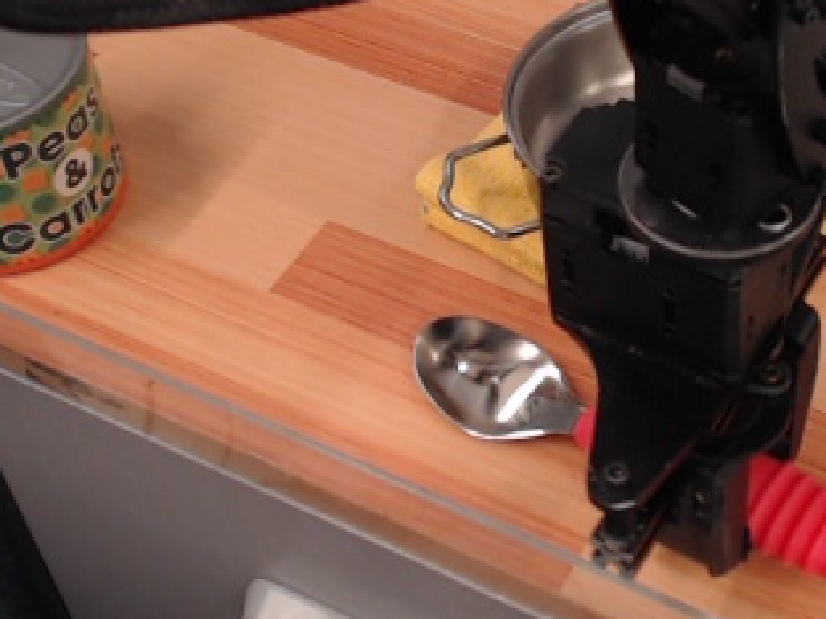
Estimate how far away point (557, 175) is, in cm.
32.8
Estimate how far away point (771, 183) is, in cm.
30.4
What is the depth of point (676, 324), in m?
0.334
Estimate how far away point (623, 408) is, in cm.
33.5
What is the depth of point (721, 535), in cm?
35.6
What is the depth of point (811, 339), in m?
0.370
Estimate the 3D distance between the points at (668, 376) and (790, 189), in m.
0.054
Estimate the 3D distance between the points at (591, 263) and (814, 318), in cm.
6.4
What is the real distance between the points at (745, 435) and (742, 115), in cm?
13.7
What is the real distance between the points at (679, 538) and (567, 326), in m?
0.064
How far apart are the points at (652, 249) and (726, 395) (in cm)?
3.8
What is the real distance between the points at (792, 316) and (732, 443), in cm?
3.6
